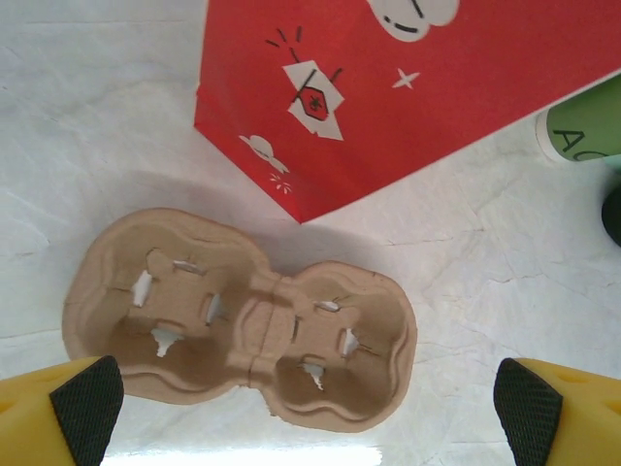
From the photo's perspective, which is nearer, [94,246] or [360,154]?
[360,154]

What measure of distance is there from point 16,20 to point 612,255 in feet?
1.851

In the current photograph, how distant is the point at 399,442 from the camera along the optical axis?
11.92 inches

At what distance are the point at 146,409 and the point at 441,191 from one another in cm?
28.8

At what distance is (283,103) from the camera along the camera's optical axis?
0.176 m

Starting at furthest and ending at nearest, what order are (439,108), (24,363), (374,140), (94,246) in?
(24,363) → (94,246) → (374,140) → (439,108)

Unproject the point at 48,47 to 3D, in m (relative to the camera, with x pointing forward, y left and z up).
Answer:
(0.250, 0.170, 0.124)

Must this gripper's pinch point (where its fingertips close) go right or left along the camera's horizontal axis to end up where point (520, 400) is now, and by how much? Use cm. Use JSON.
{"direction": "right", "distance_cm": 4.7}

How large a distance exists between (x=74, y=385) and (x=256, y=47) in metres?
0.136

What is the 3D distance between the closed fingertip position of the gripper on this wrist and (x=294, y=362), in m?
0.195

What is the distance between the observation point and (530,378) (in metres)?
0.080

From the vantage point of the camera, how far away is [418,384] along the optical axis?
31.4cm

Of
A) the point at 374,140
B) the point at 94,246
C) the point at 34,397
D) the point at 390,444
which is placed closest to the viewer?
the point at 34,397

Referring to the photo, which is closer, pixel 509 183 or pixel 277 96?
pixel 277 96

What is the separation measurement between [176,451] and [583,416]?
254 millimetres

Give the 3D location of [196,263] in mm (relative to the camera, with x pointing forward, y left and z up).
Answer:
(253, 72, -20)

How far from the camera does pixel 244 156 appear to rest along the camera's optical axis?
0.260 meters

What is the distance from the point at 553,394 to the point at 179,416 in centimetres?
24.1

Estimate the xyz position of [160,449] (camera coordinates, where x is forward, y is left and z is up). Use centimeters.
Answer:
(24.7, 9.5, -14.1)

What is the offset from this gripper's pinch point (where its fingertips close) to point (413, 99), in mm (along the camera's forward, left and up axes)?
(33, -35, 80)

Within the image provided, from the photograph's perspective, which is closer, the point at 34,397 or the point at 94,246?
the point at 34,397

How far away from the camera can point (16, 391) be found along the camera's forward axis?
0.073m

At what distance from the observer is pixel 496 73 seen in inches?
3.93

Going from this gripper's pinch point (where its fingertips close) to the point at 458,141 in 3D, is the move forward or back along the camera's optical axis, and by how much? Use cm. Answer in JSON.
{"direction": "forward", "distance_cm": 3.5}

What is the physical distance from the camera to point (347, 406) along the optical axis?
0.250 m

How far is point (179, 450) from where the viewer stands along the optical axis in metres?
0.250

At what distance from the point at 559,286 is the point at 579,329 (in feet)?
0.161
